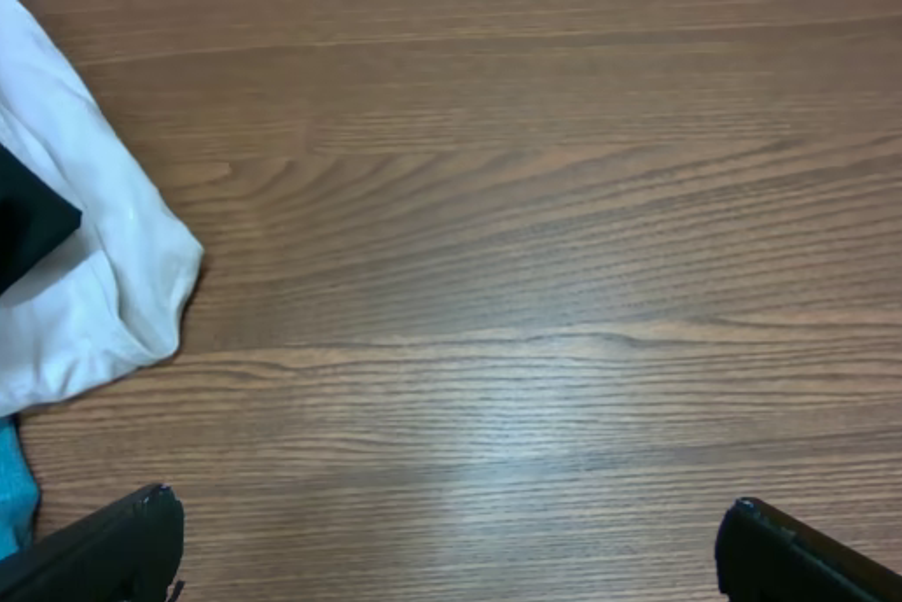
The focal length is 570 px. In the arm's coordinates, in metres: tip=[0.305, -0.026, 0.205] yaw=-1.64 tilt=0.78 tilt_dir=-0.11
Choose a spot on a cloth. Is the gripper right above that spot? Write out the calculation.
Cloth: at (81, 324)
Spot straight below the gripper: (434, 510)
Gap right in the image ≈ -0.185 m
Gap up in the image ≈ 0.088 m
Image right, in the arm's axes = (cos(yaw), sin(yaw)) = (cos(-1.64), sin(-1.64)) = (-0.069, -0.998)
Image up, in the arm's axes = (-sin(yaw), cos(yaw)) = (0.998, -0.069)
Move = gap right × image right + gap up × image up = -0.185 × (-0.069, -0.998) + 0.088 × (0.998, -0.069) = (0.101, 0.179) m
Target = tip + move = (0.305, -0.026) + (0.101, 0.179) = (0.406, 0.153) m
Length of the move = √(0.101² + 0.179²) = 0.206 m
Lined up (within 0.02 m)? 0.206 ≥ 0.02, so no
